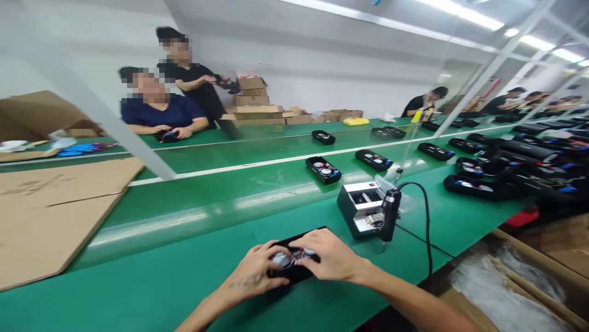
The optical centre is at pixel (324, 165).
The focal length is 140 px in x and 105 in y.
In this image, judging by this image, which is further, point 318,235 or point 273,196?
point 273,196

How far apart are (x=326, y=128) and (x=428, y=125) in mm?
1265

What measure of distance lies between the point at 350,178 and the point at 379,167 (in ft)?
0.657

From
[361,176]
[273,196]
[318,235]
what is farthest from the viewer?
[361,176]

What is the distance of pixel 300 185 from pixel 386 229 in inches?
16.45

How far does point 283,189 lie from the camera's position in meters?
0.658

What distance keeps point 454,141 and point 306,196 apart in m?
1.468

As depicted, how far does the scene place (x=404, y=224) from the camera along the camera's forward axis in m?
0.534

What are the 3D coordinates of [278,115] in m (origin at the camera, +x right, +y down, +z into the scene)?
(-0.349, -0.507, 1.107)

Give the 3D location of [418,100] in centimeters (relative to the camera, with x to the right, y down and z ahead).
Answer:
(143.0, -130.8, 218.3)

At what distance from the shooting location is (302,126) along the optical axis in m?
1.403

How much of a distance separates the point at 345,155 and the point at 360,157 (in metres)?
0.099

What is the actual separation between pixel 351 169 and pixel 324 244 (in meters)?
0.625

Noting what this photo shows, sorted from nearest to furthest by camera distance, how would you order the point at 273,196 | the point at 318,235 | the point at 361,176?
1. the point at 318,235
2. the point at 273,196
3. the point at 361,176

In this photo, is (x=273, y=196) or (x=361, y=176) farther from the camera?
(x=361, y=176)

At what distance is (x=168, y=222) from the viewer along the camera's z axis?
437mm

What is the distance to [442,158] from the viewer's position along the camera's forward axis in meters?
1.004

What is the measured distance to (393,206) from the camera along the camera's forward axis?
39.4 centimetres

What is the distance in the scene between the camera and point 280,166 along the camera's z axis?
0.787 m

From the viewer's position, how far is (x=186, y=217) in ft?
1.492

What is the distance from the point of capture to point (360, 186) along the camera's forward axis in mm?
497

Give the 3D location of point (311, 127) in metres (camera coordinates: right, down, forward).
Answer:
(-0.116, -0.485, 1.394)
